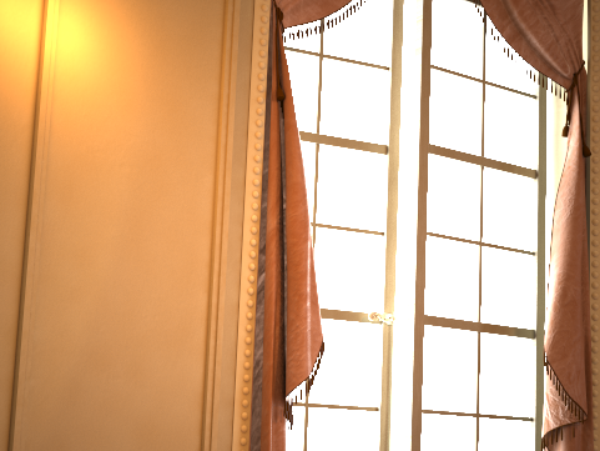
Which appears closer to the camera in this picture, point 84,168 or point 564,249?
point 84,168

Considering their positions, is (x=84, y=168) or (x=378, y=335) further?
(x=378, y=335)

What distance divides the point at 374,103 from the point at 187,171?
3.25ft

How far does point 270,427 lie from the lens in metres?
3.33

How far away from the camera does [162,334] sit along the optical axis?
324cm

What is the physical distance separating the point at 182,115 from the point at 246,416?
94cm

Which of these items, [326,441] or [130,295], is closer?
[130,295]

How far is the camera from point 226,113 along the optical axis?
3481mm

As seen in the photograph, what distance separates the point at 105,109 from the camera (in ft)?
10.5

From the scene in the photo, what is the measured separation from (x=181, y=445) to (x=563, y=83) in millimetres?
2021

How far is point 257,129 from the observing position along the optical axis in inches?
140

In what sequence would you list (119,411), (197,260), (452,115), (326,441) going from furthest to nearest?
(452,115)
(326,441)
(197,260)
(119,411)

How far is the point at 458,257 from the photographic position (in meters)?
4.05

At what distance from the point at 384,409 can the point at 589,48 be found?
1560 mm

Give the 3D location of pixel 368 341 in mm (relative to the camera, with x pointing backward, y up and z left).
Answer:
(-3926, -413, -243)

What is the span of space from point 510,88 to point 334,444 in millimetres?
1545

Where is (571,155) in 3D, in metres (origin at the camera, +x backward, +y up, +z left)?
(-4.10, 0.25, -0.99)

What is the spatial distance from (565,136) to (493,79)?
0.36m

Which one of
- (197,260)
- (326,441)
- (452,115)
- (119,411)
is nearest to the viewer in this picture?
(119,411)

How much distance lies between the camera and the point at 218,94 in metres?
3.49

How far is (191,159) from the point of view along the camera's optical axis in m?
3.39

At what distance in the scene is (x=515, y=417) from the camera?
4105 mm

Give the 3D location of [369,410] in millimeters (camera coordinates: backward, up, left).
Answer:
(-3877, -650, -245)
